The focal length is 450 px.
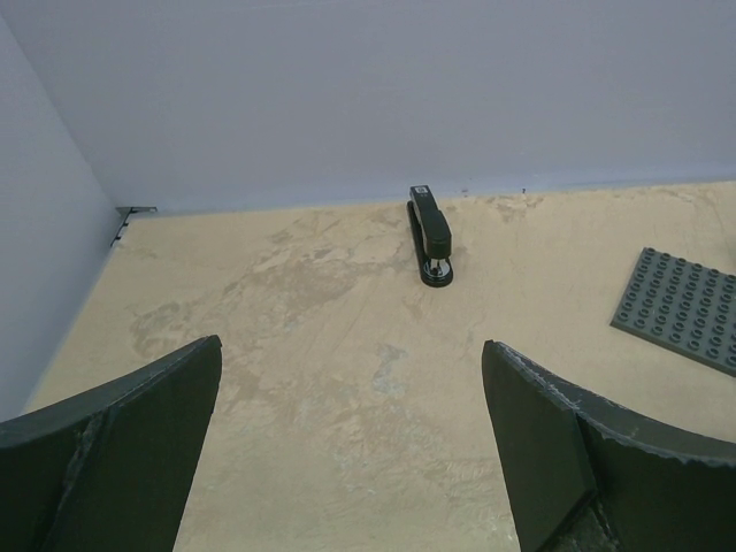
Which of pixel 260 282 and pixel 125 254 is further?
pixel 125 254

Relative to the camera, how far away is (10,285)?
0.462 meters

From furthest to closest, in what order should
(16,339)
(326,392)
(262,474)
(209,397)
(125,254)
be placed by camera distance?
(125,254)
(16,339)
(326,392)
(262,474)
(209,397)

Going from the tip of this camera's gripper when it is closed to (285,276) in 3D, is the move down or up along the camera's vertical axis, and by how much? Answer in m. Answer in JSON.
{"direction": "up", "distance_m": 0.028}

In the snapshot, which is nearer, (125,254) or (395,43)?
(395,43)

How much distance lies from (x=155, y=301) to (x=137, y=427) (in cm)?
46.2

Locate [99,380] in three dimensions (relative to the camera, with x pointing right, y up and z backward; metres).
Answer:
(-0.274, -0.100, -0.441)

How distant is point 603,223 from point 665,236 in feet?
0.231

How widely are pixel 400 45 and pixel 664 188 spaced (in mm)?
399

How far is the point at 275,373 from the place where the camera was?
0.436 metres

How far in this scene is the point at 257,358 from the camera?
17.69 inches

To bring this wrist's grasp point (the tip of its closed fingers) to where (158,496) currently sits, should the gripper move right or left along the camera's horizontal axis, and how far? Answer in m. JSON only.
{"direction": "left", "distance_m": 0.043}

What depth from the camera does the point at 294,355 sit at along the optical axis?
17.63 inches

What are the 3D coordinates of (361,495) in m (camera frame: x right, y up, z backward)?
(-0.011, -0.170, -0.353)

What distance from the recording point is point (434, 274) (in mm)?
500

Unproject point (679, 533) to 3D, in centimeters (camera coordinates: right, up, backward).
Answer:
(3.9, -3.3, -5.8)

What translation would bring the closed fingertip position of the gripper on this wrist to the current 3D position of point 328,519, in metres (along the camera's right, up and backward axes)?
(-0.028, -0.160, -0.194)

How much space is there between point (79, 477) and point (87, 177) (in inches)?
25.60

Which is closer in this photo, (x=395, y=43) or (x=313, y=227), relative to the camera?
(x=395, y=43)

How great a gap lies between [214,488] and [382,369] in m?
0.175

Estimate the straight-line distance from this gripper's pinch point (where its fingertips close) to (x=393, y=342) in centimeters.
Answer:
30.9

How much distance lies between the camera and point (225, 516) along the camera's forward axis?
1.139ft

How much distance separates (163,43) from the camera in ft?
1.655

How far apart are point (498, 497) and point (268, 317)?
28.3cm

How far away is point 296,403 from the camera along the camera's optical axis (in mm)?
412

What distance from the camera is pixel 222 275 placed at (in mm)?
535

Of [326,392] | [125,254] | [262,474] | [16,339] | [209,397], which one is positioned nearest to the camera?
[209,397]
